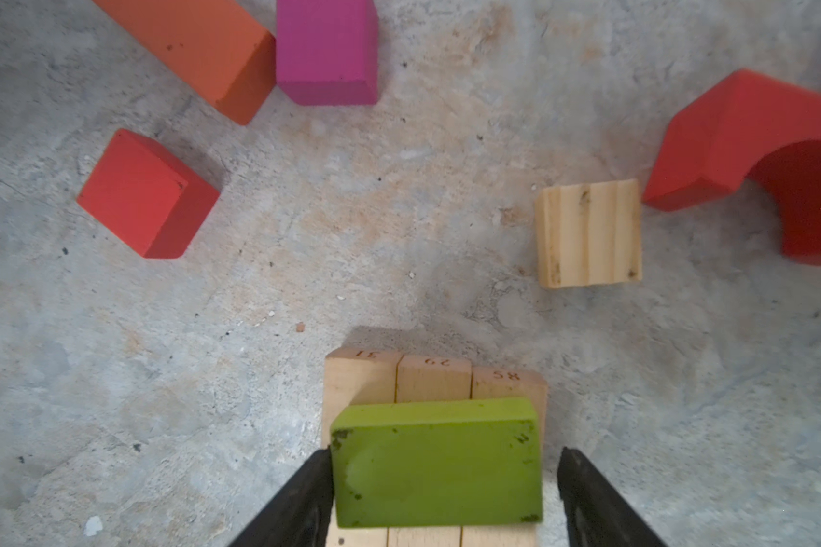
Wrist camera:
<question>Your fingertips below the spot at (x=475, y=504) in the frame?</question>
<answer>No.</answer>
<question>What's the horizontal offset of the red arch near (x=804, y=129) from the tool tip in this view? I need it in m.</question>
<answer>0.092 metres right.</answer>
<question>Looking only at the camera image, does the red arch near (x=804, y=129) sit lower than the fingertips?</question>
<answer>No.</answer>
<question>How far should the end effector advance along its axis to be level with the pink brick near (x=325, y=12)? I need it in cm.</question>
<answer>6.6 centimetres.</answer>
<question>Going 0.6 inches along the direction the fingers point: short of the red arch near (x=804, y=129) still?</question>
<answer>Yes.</answer>
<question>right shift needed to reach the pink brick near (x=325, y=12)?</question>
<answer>No.</answer>
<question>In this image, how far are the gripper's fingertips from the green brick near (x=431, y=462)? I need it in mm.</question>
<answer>4 millimetres.</answer>
